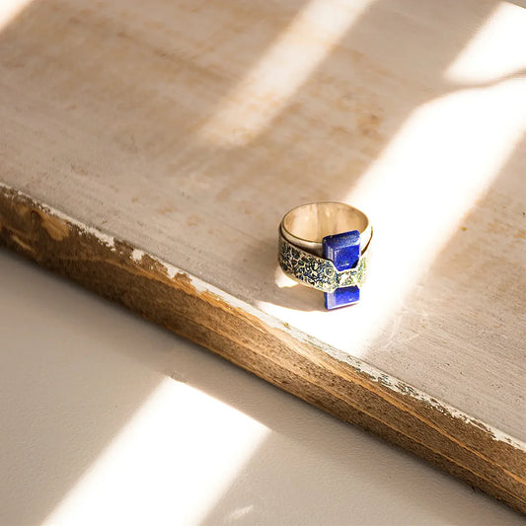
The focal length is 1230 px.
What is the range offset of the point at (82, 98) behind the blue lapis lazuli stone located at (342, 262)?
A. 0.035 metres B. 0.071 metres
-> B
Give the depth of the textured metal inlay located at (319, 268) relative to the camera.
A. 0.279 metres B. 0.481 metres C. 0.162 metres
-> A
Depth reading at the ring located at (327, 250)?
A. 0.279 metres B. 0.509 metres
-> A
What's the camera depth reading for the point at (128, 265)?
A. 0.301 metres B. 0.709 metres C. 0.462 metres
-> A
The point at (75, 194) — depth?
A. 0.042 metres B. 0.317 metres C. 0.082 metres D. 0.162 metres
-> B
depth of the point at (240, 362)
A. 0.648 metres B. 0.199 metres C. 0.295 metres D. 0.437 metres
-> C
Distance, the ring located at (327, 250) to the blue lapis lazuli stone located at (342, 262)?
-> 0.004 metres
